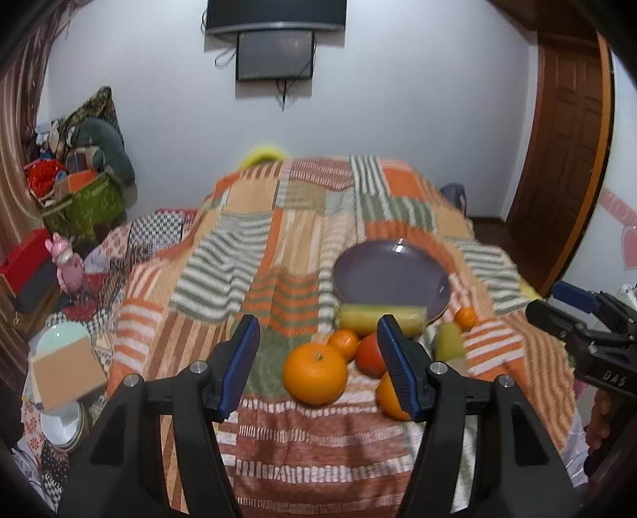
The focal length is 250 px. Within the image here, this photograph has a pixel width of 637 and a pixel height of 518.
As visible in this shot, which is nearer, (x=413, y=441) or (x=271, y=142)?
(x=413, y=441)

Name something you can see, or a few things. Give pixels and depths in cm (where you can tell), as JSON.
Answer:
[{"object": "large orange", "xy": [315, 375], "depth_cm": 21.1}, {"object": "pink toy", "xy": [66, 263]}, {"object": "purple plate", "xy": [390, 275], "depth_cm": 39.2}, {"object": "wooden door", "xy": [557, 132]}]

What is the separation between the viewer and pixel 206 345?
0.914 feet

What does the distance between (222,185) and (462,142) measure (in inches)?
64.75

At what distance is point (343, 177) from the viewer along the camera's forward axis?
662 mm

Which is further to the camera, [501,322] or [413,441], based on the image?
[501,322]

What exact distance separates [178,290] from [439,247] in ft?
1.60

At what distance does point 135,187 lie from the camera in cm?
120.1

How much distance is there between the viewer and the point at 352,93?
115.4 centimetres

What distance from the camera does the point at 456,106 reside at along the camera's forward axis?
1244 millimetres

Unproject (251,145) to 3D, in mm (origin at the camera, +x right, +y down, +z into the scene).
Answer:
(-381, -632, 1246)

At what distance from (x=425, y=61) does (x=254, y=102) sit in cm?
107.4

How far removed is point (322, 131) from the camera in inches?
50.12

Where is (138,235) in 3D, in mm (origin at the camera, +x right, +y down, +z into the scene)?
(-654, -79, 708)

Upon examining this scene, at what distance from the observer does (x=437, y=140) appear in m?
1.39

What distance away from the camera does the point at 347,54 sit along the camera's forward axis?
3.293 feet

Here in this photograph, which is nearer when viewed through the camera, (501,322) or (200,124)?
(501,322)

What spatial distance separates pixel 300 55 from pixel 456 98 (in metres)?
1.06
